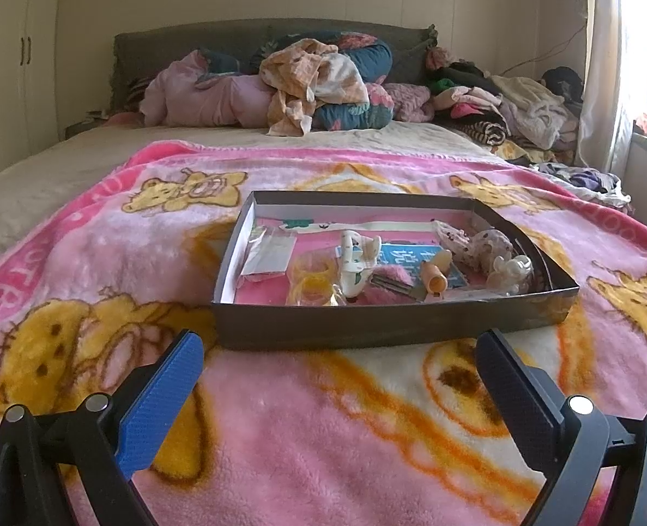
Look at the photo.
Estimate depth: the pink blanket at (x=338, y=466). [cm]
~15.6 cm

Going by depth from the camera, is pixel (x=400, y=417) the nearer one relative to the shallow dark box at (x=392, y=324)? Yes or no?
Yes

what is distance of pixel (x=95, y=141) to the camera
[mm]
~1084 mm

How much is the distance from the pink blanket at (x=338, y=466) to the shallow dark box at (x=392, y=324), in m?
~0.103 m

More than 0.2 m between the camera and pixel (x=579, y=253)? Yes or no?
Yes

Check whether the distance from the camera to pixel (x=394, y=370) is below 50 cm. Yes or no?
Yes

